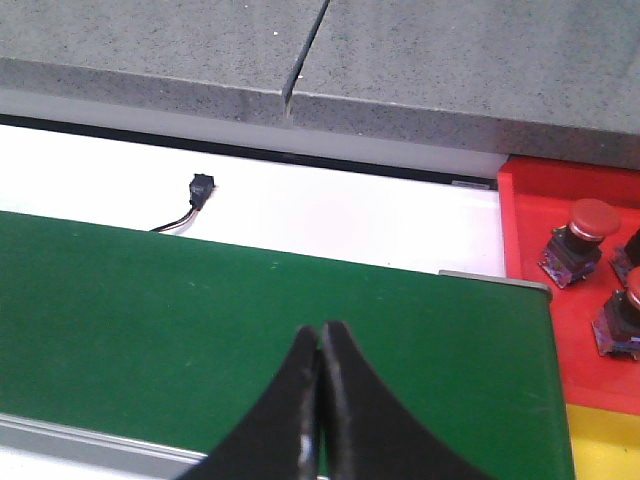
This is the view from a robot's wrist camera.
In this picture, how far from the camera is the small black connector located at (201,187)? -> 49.4 cm
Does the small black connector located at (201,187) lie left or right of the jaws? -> left
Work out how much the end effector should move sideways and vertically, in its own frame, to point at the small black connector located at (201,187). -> 12.2 cm left and 6.4 cm down
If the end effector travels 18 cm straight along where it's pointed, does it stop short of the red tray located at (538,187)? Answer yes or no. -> yes
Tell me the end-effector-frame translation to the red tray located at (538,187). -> 21.5 cm right, 6.4 cm down and 38.0 cm forward
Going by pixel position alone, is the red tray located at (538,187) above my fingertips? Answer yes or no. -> yes
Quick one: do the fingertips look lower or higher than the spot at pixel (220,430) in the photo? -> higher
